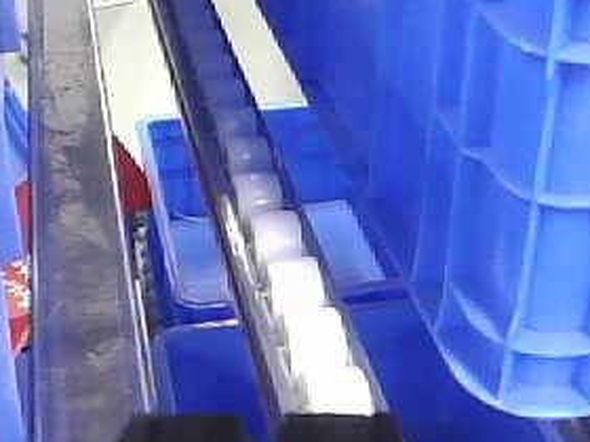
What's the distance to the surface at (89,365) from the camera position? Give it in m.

0.342

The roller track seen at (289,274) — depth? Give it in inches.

16.2

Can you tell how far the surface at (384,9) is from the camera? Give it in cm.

41.9

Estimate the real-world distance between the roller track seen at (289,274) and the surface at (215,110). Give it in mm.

162

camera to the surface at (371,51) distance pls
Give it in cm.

45.1

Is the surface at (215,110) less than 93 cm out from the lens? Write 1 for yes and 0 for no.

1

